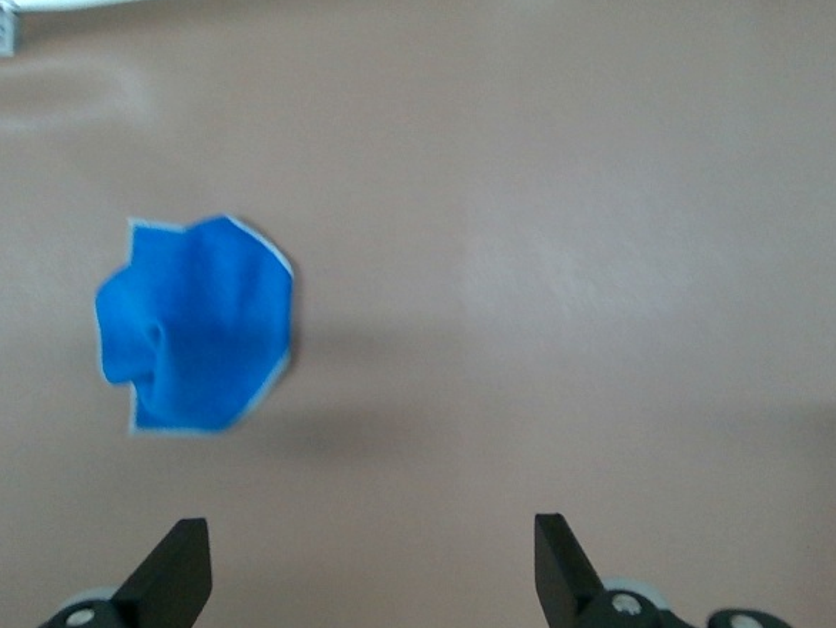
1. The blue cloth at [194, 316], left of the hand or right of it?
left
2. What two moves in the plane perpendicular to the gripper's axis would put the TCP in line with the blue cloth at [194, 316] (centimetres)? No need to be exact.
left by 16 / up by 3
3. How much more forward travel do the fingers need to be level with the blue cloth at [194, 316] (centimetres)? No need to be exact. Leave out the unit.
28
